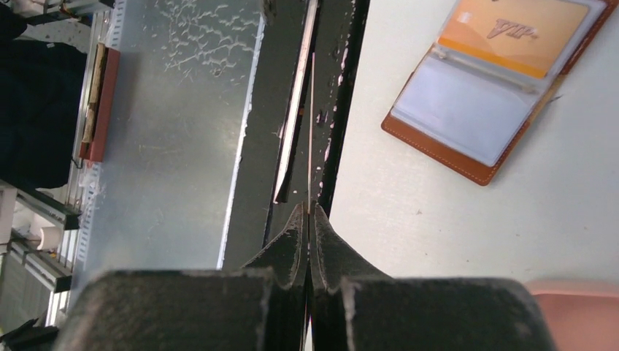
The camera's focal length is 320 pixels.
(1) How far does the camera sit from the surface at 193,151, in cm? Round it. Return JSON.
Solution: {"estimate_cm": 44}
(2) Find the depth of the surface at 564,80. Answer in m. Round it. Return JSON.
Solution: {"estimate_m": 0.23}
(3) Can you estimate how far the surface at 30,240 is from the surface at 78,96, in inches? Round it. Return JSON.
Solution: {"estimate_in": 16}
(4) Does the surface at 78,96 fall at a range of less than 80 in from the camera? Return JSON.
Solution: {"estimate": true}
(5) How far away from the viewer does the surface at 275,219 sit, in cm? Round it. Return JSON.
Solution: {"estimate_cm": 36}
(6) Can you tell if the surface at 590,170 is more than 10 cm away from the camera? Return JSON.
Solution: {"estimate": true}
